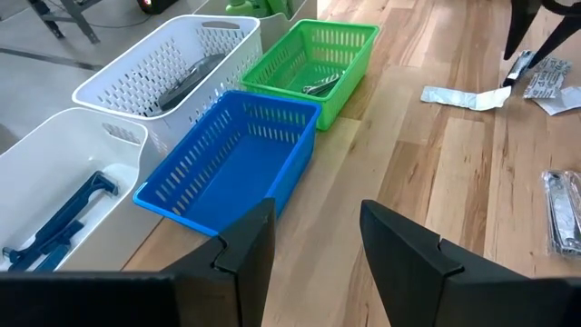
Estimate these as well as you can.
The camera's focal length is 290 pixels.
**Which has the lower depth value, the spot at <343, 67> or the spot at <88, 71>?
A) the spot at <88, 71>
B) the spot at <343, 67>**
B

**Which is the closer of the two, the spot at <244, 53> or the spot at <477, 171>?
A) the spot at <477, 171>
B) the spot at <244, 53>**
A

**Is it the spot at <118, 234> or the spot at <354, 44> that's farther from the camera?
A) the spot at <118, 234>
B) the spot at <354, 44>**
B

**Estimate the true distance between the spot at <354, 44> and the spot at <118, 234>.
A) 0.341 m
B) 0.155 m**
A

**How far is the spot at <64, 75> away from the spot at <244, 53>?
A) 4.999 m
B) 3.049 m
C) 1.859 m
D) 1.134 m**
B

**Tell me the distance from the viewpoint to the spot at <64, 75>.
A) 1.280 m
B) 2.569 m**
B

